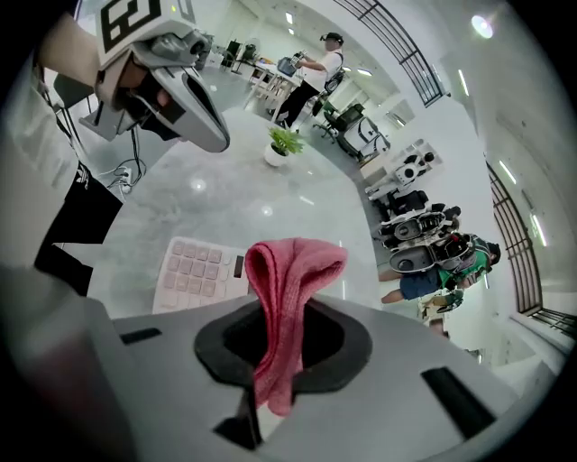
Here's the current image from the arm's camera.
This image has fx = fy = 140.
- Is point (218, 200) at less than 11 centimetres from the camera?
- no
- please estimate depth for the cloth at (294, 272)
- Depth: 7.5 centimetres.
- Estimate the depth separation of point (358, 151) relative to point (374, 132).
- Around 49.7 centimetres, I think.
- what is distance of the calculator at (194, 275) to the camera
- 14.7 centimetres.
- How far is point (176, 303) from me, looking through this camera?
- About 12.3 centimetres from the camera.
- Camera-to-point (334, 145) range?
- That's 299.9 centimetres.
- Given point (375, 138) and point (297, 222), return the one closer to the camera.
- Looks like point (297, 222).
